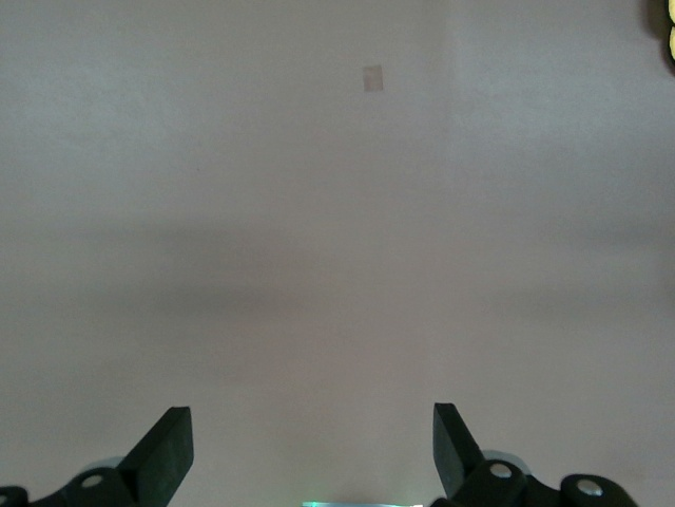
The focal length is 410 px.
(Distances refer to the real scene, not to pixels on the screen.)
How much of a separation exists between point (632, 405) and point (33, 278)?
0.886 meters

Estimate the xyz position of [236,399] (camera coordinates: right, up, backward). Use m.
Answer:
(-0.156, -0.212, -0.611)

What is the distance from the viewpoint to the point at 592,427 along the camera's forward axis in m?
0.607

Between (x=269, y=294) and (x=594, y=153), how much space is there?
0.463 meters

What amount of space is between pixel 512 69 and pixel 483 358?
0.385 m

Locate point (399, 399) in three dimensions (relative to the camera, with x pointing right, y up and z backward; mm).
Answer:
(86, -210, -604)

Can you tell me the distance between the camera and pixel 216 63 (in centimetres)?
50.3

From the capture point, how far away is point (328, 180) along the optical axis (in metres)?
0.531

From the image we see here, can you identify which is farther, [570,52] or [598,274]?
[598,274]

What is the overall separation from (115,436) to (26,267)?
0.287 metres

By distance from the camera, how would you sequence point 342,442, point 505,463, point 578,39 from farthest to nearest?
1. point 342,442
2. point 578,39
3. point 505,463

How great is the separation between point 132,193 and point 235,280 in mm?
179

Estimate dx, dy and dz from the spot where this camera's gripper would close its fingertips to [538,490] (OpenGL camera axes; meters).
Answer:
(0.060, 0.004, 0.062)

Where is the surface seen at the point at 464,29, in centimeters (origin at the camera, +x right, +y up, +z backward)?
(14.9, 27.4, -48.6)

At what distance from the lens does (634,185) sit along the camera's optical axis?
1.716ft

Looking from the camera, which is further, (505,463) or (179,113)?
(179,113)

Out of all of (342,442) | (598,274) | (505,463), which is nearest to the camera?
(505,463)

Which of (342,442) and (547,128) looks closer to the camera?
(547,128)

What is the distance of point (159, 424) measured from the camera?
0.133 metres

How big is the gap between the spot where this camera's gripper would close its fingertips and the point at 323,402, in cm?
47.1

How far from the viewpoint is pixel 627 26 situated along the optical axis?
1.578ft

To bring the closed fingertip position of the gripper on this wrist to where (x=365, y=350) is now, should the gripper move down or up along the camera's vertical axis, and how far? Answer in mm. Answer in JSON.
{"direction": "down", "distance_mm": 69}

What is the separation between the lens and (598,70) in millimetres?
493

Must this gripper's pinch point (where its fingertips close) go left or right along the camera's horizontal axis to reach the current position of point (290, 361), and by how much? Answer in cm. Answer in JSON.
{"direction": "left", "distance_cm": 6.3}

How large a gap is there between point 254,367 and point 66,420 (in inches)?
12.36

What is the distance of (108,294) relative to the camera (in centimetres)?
57.7

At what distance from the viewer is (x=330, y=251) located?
1.815 feet
